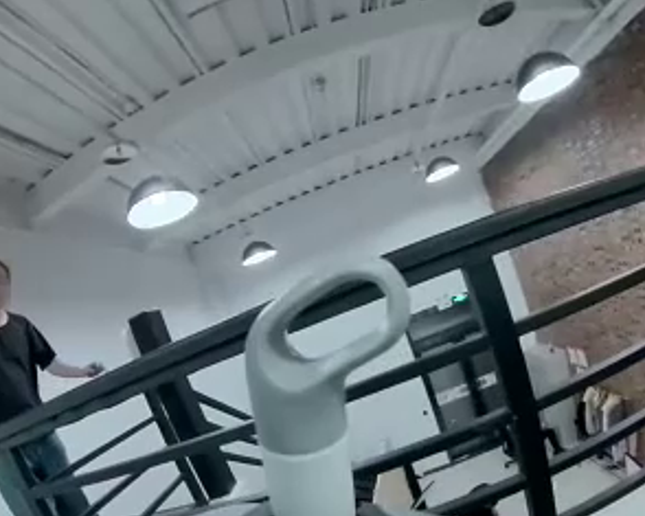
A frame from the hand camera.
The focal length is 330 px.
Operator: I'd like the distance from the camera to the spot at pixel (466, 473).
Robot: That's 5.03 m.
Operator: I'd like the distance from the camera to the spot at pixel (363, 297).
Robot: That's 0.64 m.
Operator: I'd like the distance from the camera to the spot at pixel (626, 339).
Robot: That's 3.32 m.
